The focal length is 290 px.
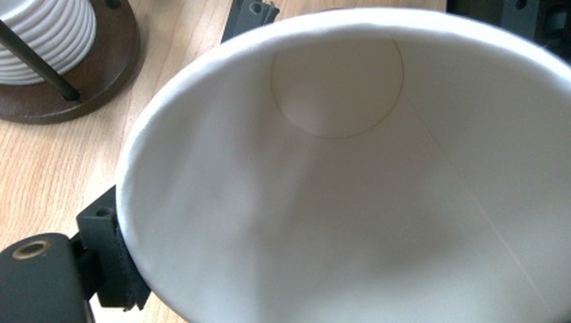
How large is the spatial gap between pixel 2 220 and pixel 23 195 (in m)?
0.015

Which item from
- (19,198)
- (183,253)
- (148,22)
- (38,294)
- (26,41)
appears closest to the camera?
(38,294)

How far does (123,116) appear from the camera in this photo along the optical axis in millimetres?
177

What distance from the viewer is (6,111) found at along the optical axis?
15.6 cm

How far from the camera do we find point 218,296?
2.72 inches

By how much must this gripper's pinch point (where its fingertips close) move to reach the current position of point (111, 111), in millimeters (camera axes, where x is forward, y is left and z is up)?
(64, 116, 38)

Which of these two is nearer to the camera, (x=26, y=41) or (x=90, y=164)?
(x=26, y=41)

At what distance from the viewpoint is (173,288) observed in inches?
2.43

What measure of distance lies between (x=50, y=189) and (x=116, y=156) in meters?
0.037

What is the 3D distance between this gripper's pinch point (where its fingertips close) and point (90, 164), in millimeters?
134

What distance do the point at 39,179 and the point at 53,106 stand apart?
0.135 feet

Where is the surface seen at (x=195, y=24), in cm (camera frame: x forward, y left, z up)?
(20.1, 6.2, 9.5)

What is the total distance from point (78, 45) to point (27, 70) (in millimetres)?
28

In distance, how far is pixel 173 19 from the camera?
19.9 cm

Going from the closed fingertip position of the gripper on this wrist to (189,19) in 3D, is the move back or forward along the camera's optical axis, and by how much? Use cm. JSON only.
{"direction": "forward", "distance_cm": 8.7}

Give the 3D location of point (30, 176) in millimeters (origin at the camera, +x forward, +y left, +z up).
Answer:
(161, 142, -9)

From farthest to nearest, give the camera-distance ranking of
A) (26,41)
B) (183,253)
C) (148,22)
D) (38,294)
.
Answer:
1. (148,22)
2. (26,41)
3. (183,253)
4. (38,294)

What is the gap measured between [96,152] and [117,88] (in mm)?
41

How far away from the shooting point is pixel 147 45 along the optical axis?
0.627 ft

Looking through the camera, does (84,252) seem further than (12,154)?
No

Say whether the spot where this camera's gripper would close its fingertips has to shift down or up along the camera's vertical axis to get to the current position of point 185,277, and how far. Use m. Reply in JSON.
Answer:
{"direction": "down", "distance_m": 0.018}

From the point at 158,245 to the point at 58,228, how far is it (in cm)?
14.0

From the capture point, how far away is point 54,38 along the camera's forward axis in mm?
144

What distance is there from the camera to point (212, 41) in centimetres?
20.1

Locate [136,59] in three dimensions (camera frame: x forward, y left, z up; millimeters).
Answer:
(184, 94, 65)

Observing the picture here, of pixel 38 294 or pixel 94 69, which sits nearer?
pixel 38 294

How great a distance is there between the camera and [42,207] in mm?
159
